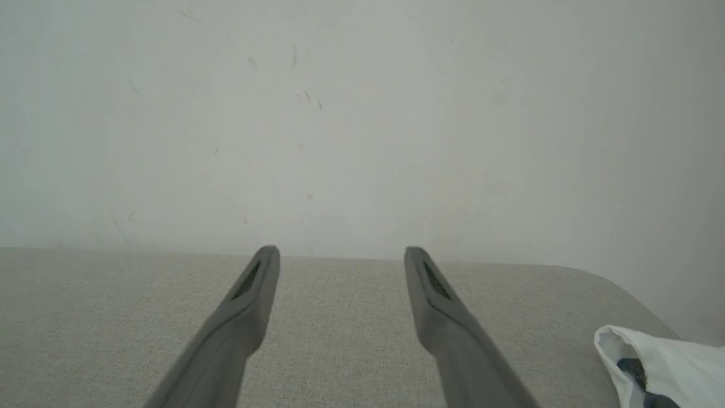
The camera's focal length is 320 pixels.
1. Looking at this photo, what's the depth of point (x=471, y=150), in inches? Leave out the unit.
21.2
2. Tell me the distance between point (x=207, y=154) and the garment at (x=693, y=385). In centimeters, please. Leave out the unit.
65.5
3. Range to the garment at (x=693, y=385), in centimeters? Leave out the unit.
22.4
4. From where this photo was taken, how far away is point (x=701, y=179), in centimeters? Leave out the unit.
53.4
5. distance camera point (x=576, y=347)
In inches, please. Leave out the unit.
11.7
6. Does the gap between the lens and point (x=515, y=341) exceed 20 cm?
Yep
